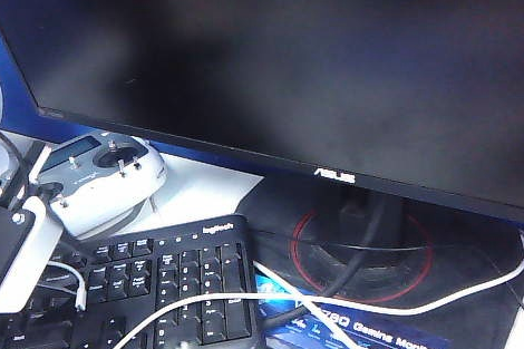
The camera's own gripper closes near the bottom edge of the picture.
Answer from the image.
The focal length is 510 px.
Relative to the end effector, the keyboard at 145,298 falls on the left.
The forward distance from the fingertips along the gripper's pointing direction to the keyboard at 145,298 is 23.9 centimeters.
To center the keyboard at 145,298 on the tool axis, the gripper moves 6.7 centimeters to the left and 25.2 centimeters down.
